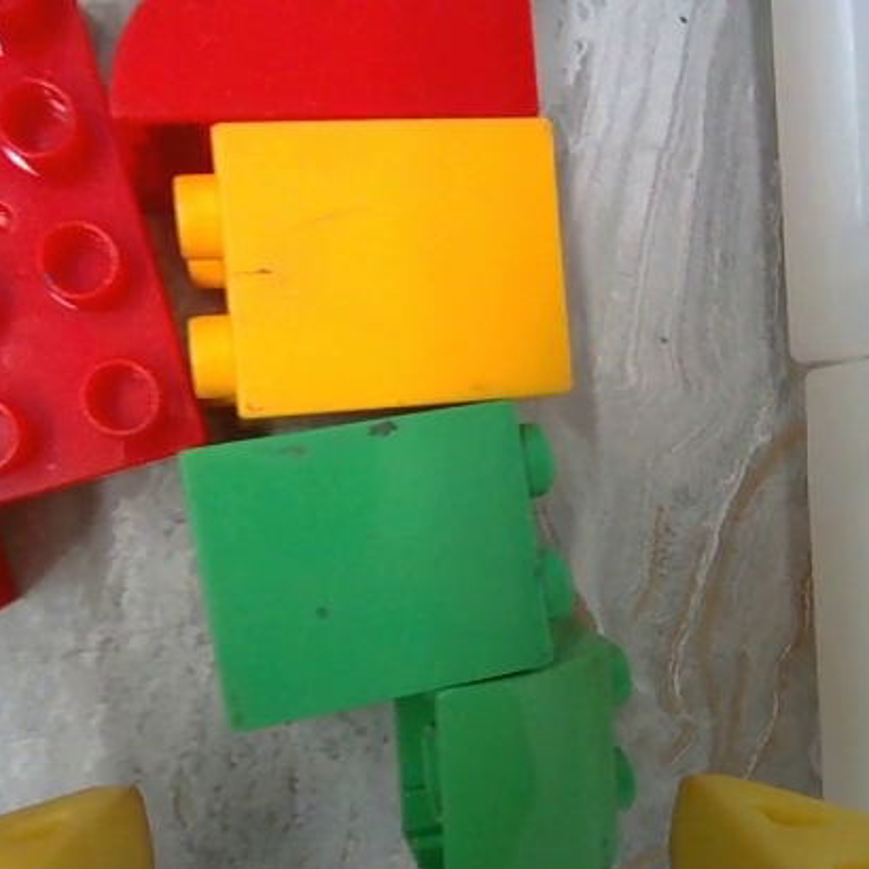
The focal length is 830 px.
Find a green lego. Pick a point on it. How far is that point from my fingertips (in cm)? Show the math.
Where the fingertips would meet: pixel (412, 822), depth ≈ 9.3 cm
Green lego: pixel (374, 562), depth ≈ 9.2 cm
Ahead = object depth - fingertip depth = 9.2 - 9.3 = -0.1 cm
Right of the fingertips ≈ -0.4 cm
Down from the fingertips ≈ -2.9 cm
Distance = √(ahead² + right² + down²) = √((-0.1)² + (-0.4)² + (-2.9)²) = 2.9 cm
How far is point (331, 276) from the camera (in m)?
0.090
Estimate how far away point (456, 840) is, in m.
0.096
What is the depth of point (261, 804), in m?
0.123
